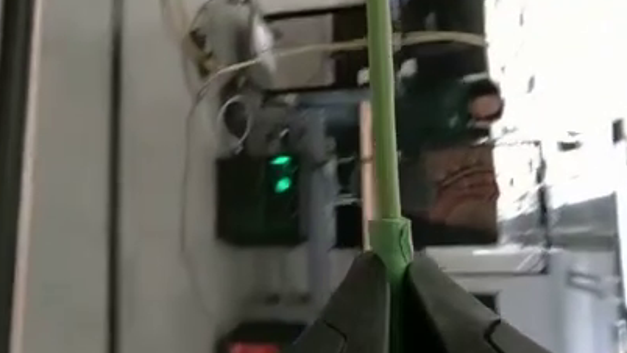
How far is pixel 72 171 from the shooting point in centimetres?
175.0

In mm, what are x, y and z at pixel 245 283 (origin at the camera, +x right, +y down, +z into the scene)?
(-407, 652, 3081)

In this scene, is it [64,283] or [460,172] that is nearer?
[64,283]

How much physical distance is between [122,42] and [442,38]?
1.567 metres

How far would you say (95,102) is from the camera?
1.892 m

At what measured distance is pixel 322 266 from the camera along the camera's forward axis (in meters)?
2.906

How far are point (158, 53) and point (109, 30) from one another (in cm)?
32.5

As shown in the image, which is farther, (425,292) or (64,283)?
(64,283)

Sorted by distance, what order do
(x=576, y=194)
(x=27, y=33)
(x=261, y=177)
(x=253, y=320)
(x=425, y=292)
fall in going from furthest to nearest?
(x=576, y=194)
(x=253, y=320)
(x=261, y=177)
(x=27, y=33)
(x=425, y=292)

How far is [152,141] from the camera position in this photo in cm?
222.5

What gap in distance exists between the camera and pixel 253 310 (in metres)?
3.156

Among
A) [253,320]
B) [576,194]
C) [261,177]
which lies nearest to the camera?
[261,177]

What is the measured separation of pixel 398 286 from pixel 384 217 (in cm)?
1.8

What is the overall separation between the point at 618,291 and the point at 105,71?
3.745 metres

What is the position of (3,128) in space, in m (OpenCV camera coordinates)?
(-0.279, -0.042, 0.472)

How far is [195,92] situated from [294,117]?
0.634 m

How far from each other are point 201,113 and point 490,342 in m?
2.699

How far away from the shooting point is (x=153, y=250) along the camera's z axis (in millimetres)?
2172

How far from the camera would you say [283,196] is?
2773mm

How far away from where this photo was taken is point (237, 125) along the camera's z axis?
298.5 cm

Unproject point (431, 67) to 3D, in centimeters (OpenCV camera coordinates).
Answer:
(67.1, -61.2, 284.2)

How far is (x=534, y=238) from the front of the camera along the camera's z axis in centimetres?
392.7
